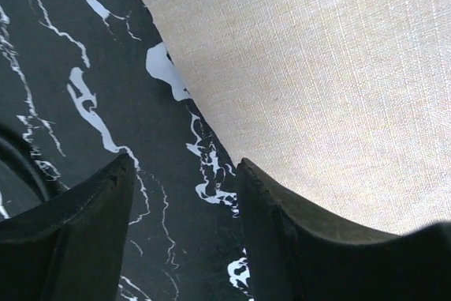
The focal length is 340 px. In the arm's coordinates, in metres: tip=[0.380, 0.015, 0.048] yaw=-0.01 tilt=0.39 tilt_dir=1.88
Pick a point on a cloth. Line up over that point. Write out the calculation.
Cloth: at (344, 34)
Spot straight below the gripper: (191, 125)
Error right in the image ≈ 0.064 m
Error up in the image ≈ 0.051 m
Image right, in the arm's axes = (cos(yaw), sin(yaw)) = (cos(-0.01), sin(-0.01)) = (1.000, -0.010)
Image up, in the arm's axes = (-sin(yaw), cos(yaw)) = (0.010, 1.000)
Move = error right · image right + error up · image up = 0.064 · (1.000, -0.010) + 0.051 · (0.010, 1.000) = (0.065, 0.050) m
New position = tip + move = (0.380, 0.015) + (0.065, 0.050) = (0.445, 0.065) m
Distance to move = √(0.065² + 0.050²) = 0.082 m
Lined up to begin with (within 0.02 m)? 0.082 ≥ 0.02, so no
